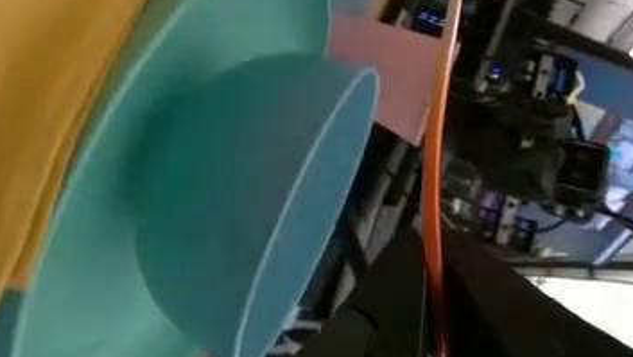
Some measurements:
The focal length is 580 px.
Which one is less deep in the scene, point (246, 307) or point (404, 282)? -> point (404, 282)
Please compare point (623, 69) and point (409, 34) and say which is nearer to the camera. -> point (409, 34)
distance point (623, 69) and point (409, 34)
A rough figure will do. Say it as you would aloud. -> nine hundred twenty-one millimetres
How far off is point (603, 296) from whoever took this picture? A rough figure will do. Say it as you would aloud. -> four thousand seventy-three millimetres
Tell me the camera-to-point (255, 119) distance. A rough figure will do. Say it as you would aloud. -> two hundred sixteen millimetres
